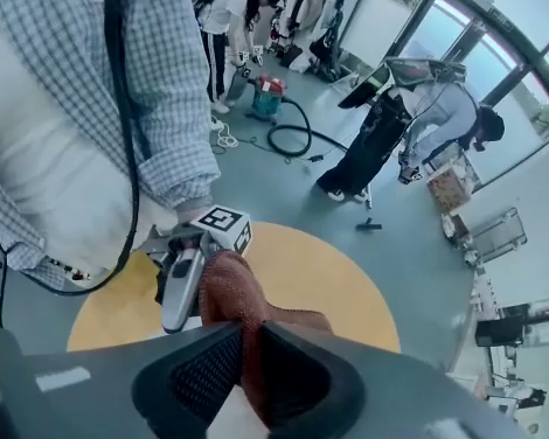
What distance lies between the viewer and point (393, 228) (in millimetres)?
1740

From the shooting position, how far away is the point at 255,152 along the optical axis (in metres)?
1.670

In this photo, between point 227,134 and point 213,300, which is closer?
point 213,300

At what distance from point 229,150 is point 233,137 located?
0.187 m

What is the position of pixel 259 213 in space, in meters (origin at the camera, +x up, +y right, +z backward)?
(0.054, -0.118, -1.424)

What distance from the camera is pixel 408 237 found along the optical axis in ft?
5.770

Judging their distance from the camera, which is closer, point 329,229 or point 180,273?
point 180,273

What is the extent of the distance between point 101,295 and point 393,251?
211.0 centimetres

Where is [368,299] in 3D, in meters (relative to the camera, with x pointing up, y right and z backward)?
(-0.243, 0.299, -0.488)

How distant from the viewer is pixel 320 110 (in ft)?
7.342

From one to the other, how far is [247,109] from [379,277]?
2289 millimetres

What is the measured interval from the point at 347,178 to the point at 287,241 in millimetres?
1253

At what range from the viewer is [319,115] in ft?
7.128

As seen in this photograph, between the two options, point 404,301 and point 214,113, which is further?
point 214,113

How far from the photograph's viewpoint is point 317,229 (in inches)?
58.65

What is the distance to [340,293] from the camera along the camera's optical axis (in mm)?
469

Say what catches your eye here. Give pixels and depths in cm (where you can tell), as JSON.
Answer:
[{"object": "windows", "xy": [494, 61]}, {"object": "floor", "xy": [293, 136], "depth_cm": 188.4}]

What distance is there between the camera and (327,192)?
1.680m
